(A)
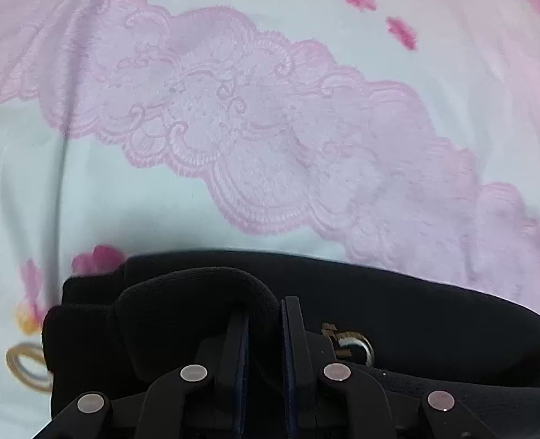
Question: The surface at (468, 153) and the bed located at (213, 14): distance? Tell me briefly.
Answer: Approximately 22.7 centimetres.

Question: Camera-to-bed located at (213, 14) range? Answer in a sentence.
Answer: It's roughly 20.6 centimetres from the lens.

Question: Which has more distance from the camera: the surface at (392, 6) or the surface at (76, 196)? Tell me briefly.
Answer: The surface at (392, 6), I'd say.

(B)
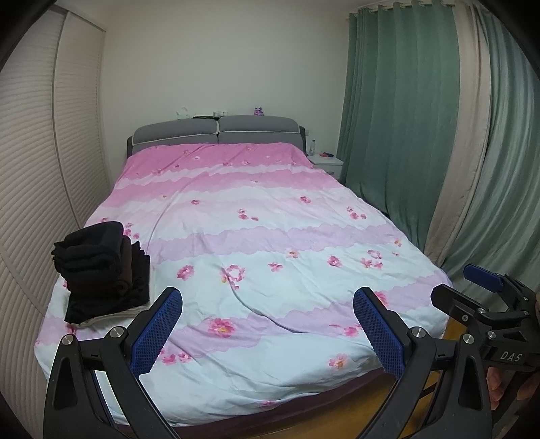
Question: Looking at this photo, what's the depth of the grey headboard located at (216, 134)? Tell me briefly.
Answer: 188.0 centimetres or so.

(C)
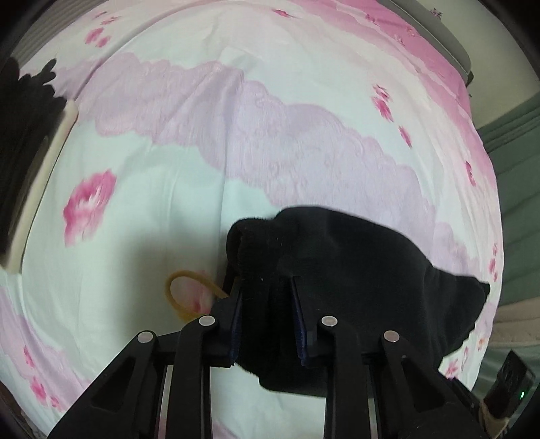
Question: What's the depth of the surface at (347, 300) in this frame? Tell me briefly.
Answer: 12.9 centimetres.

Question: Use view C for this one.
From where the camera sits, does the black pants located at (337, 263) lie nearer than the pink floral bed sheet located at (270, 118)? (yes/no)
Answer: Yes

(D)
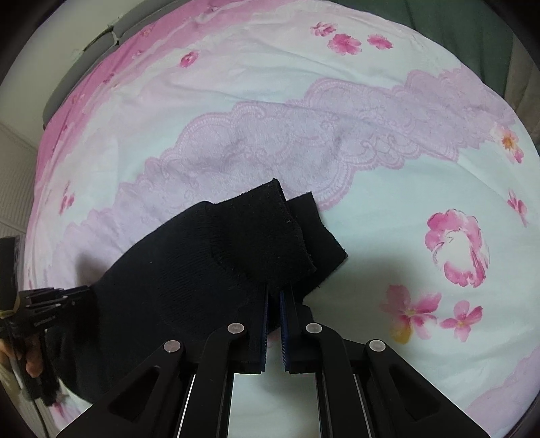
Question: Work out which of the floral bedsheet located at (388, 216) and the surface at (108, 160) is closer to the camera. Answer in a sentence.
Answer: The floral bedsheet located at (388, 216) is the nearer one.

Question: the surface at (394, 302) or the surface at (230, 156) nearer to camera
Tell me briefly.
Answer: Should be the surface at (394, 302).

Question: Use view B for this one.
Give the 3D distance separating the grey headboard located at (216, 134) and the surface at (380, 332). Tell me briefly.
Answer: Just about 213.3 centimetres.

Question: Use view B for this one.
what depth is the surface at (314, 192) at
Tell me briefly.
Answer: Approximately 120.1 centimetres.

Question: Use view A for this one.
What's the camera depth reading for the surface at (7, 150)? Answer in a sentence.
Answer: The camera is 16.5 centimetres from the surface at (7, 150).

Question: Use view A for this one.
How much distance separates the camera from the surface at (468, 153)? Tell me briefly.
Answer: Roughly 24.5 centimetres from the viewpoint.

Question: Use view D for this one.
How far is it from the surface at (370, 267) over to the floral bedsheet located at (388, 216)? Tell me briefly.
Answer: Estimated: 4.2 centimetres.

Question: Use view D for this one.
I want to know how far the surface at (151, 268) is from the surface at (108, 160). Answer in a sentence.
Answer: It's about 25.5 centimetres.

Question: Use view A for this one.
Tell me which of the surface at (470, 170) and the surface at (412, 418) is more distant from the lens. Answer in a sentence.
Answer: It would be the surface at (470, 170).

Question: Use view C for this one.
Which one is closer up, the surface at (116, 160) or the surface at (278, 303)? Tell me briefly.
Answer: the surface at (278, 303)

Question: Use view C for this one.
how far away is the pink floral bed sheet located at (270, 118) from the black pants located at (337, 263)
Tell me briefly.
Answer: ~15.2 centimetres

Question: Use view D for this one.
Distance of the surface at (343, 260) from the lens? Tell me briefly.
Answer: Close to 14.8 centimetres.

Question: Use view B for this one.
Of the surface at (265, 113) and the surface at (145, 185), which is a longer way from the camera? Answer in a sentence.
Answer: The surface at (265, 113) is the farther one.

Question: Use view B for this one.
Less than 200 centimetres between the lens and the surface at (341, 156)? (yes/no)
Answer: No

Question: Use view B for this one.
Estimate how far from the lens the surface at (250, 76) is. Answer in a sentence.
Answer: The camera is 183.4 centimetres from the surface at (250, 76).

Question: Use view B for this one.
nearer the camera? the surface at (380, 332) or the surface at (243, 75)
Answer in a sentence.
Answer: The surface at (380, 332) is closer to the camera.

